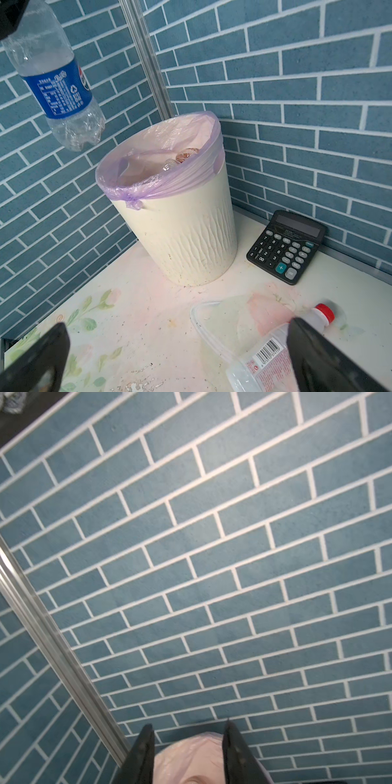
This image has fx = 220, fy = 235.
The lateral move that lines the hand up with the blue label seen at (63, 92) is 11 cm left.
Aligning the fingers with the blue label seen at (63, 92), as seen in the wrist camera, takes a vertical move of 8 cm up.
With respect to the fingers, the bin seen at (182, 237) is located on the right.
